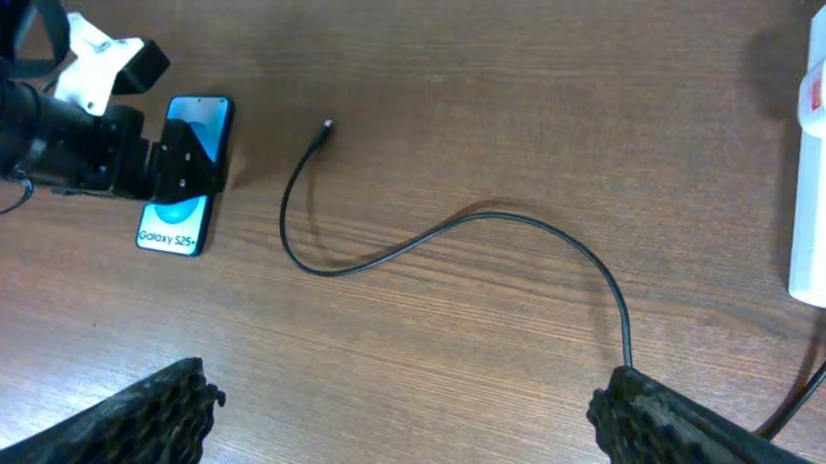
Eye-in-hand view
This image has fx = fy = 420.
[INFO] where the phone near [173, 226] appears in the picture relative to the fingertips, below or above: Above.
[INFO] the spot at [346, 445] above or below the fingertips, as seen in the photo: Below.
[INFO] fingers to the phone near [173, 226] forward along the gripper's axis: 29 cm.
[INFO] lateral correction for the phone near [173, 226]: Left.
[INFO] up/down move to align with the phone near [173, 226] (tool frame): 9 cm down.
